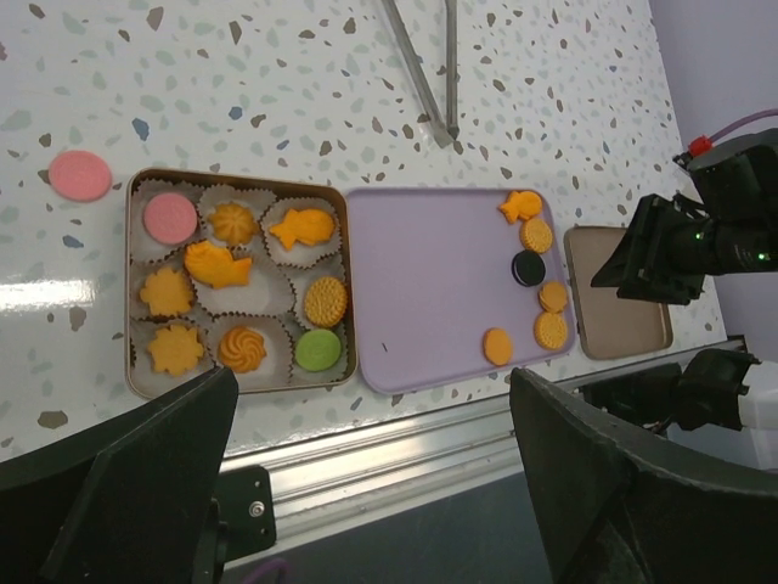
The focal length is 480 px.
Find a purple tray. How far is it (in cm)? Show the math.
Pixel: (433, 250)
Edges: (447, 189), (471, 376)
Span in the image = sqrt((471 - 447)**2 + (376 - 189)**2) = 189 px
Real span ~ 22.2 cm
Distance = focal length * real span / span in the image = 480 * 22.2 / 189 = 56.4 cm
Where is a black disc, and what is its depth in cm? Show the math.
Pixel: (528, 268)
Edges: (528, 251), (528, 286)
Span in the image = 286 - 251 = 35 px
Real span ~ 4.5 cm
Distance = focal length * real span / span in the image = 480 * 4.5 / 35 = 61.7 cm
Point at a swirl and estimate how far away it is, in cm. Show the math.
Pixel: (241, 347)
Edges: (222, 337), (260, 361)
Span in the image = sqrt((260 - 222)**2 + (361 - 337)**2) = 45 px
Real span ~ 4.0 cm
Distance = focal length * real span / span in the image = 480 * 4.0 / 45 = 42.7 cm
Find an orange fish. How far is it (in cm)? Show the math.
Pixel: (309, 225)
Edges: (272, 233), (333, 221)
Span in the image = sqrt((333 - 272)**2 + (233 - 221)**2) = 62 px
Real span ~ 6.0 cm
Distance = focal length * real span / span in the image = 480 * 6.0 / 62 = 46.5 cm
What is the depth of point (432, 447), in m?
0.50
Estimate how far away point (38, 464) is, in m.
0.07
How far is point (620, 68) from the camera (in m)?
0.78
